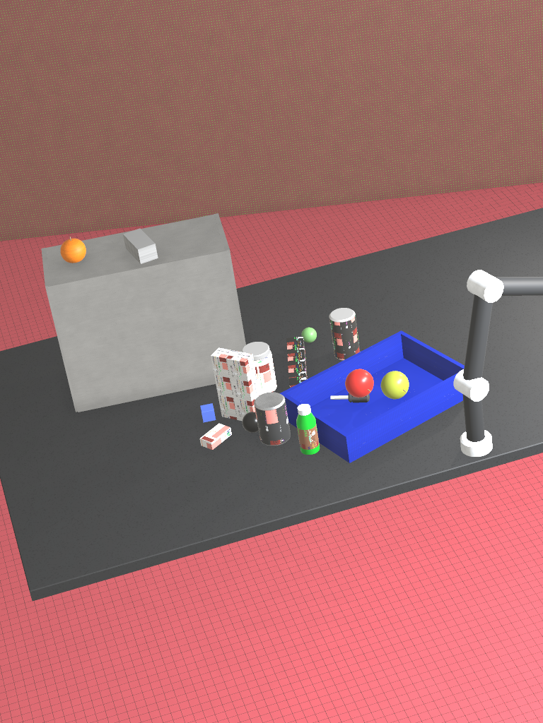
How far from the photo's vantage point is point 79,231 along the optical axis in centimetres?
680.9

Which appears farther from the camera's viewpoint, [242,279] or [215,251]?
[242,279]

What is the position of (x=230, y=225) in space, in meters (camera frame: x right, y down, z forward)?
(-0.168, -0.553, 6.680)

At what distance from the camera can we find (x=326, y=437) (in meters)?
3.839

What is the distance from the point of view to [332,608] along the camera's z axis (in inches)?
182.03

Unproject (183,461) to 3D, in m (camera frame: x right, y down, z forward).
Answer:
(-0.208, 0.237, 3.892)

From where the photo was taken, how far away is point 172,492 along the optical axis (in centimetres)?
379.4

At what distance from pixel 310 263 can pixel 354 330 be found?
221.8 cm

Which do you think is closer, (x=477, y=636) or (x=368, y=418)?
(x=368, y=418)

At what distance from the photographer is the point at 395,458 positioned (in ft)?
12.424

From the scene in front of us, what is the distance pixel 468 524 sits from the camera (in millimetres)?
4858

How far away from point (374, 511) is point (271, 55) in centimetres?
217.7

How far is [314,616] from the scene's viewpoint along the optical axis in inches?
181.36

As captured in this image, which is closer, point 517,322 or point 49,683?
point 517,322

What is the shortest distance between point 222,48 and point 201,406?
8.794ft

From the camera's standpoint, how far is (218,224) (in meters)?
4.093

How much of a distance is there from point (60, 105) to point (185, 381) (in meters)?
2.666
